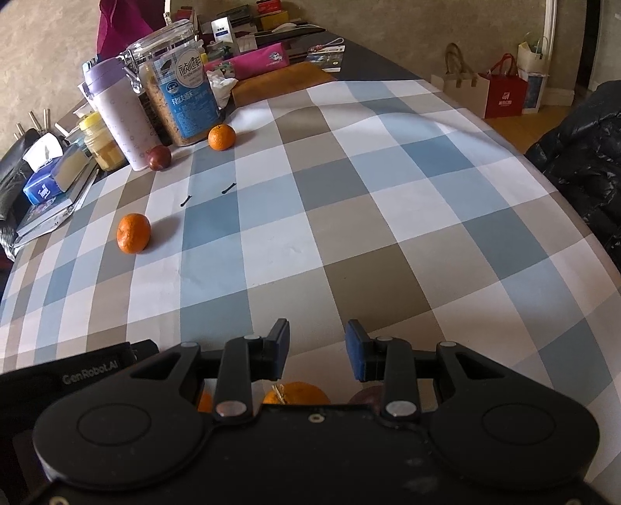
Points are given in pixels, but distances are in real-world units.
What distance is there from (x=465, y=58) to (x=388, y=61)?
4.666 feet

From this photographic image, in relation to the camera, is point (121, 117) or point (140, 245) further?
point (121, 117)

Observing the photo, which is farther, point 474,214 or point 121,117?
point 121,117

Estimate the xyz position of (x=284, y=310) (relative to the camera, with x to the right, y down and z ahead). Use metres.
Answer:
(-0.024, 0.041, 0.209)

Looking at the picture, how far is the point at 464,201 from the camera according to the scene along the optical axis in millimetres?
243

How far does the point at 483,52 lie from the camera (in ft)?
4.261

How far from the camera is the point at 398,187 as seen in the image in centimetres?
26.6

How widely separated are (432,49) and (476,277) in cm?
172.6

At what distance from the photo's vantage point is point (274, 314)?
20.8 centimetres

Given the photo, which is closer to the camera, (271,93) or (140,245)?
(140,245)

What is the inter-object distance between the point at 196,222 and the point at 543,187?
37.6 cm

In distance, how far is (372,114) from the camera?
0.339m

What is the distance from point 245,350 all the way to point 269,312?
12.6cm

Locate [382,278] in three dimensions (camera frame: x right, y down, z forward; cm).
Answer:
(4.8, 1.7, 21.2)

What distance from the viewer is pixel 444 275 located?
0.672ft

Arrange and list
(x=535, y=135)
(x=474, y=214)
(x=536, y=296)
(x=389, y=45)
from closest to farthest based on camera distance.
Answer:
(x=536, y=296)
(x=474, y=214)
(x=389, y=45)
(x=535, y=135)

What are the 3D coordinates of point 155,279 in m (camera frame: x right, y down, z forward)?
(-0.157, 0.024, 0.247)

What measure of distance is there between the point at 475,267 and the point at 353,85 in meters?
0.347

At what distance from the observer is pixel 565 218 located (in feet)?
0.695

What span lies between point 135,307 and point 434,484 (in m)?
0.275

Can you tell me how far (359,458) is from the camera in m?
0.043

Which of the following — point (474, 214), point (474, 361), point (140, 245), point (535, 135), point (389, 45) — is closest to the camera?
point (474, 361)

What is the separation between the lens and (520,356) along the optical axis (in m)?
0.157
